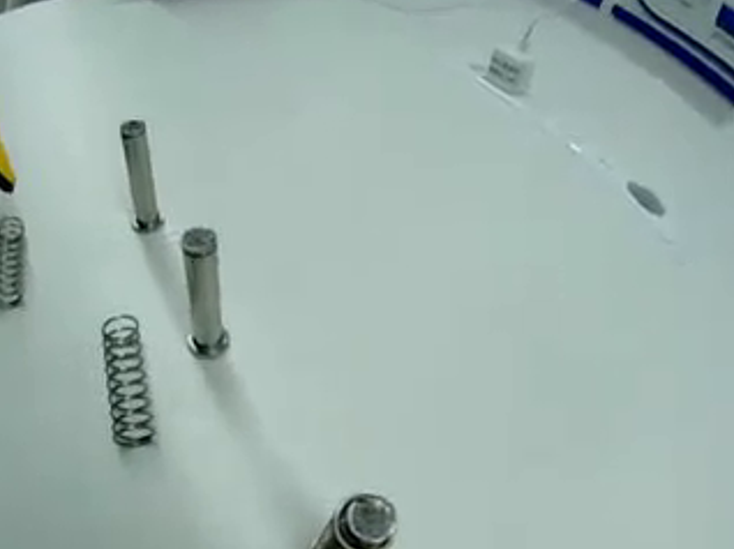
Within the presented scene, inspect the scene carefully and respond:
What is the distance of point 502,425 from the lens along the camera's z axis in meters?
0.19

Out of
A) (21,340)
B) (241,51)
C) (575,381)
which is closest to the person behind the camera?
(21,340)

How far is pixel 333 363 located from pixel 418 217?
0.11 m

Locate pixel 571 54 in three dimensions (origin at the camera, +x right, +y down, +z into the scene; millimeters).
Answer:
(317, -337, 640)

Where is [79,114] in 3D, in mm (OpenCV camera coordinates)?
(-194, -122, 290)

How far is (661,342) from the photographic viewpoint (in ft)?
0.82

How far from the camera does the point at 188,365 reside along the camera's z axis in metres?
0.18

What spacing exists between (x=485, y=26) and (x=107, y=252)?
0.60 metres

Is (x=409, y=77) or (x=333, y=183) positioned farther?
(x=409, y=77)

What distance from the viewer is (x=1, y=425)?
0.456 feet

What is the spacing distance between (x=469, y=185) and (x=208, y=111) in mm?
177

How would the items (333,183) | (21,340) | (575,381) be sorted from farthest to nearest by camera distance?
(333,183) → (575,381) → (21,340)

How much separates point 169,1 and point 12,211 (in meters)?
0.41

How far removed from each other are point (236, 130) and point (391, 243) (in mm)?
130

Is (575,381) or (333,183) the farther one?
(333,183)

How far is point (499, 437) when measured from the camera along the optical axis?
0.608 ft

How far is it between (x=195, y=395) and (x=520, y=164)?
27.6cm

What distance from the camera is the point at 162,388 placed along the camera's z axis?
168mm

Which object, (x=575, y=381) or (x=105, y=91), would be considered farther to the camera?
(x=105, y=91)

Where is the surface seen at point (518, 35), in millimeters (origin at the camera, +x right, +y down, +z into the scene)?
(228, -345, 621)

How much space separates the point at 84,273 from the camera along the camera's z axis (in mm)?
196

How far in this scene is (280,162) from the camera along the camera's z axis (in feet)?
0.91

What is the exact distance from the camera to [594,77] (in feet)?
1.92
